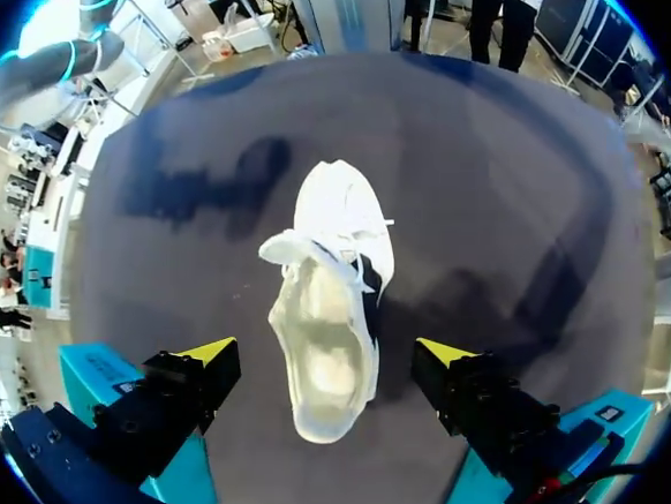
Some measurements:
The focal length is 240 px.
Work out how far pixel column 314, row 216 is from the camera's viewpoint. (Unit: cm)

23.4 cm

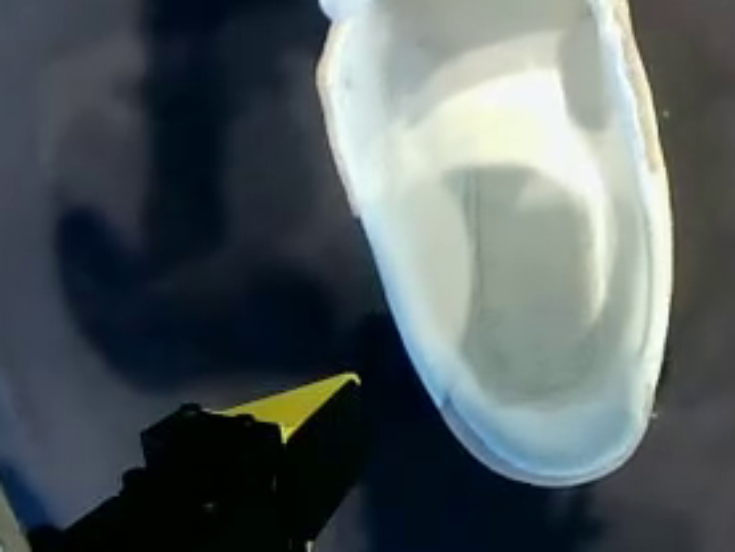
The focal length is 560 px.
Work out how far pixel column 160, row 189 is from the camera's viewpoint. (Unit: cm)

26.9 cm

